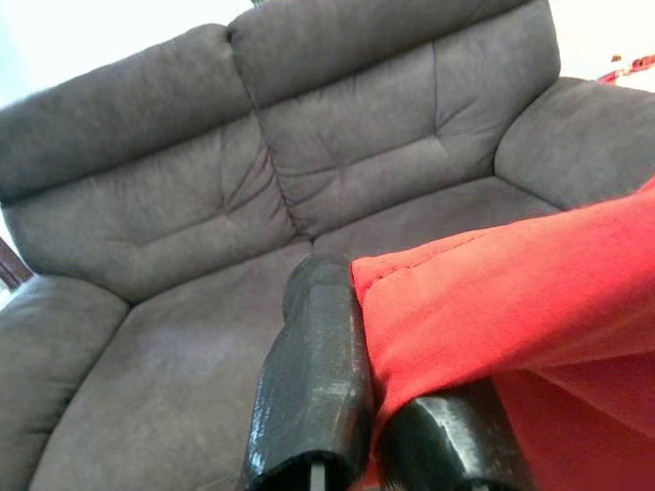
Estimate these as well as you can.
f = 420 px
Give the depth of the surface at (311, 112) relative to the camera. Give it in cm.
Approximately 93.7 centimetres.
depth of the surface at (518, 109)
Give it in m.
About 0.925 metres.
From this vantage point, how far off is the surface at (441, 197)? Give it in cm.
Estimated at 91.0 centimetres.
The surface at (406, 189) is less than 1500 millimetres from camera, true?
Yes.
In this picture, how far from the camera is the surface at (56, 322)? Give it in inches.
It's 33.6 inches away.
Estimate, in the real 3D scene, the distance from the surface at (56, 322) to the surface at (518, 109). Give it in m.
1.093 metres or so.
